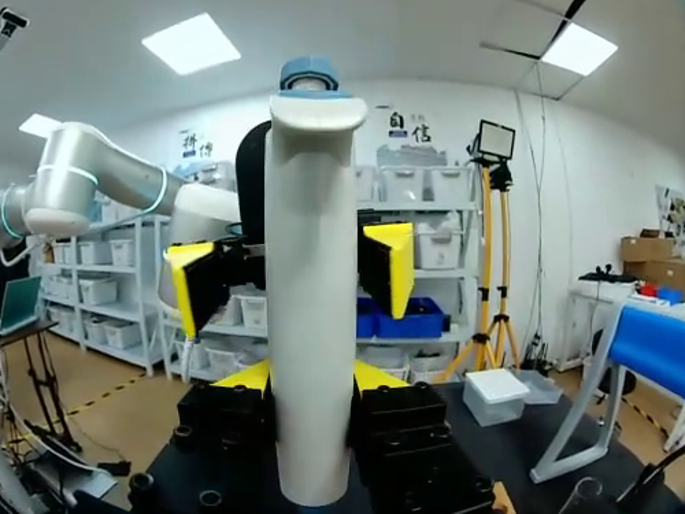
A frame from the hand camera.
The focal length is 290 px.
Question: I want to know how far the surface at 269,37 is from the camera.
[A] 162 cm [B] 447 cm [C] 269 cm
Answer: A

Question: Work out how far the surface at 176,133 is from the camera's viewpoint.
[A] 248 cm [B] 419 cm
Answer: A

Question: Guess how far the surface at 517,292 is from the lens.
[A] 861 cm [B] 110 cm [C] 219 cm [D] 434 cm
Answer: C

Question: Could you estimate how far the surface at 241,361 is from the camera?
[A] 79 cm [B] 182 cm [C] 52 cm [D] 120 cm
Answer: B

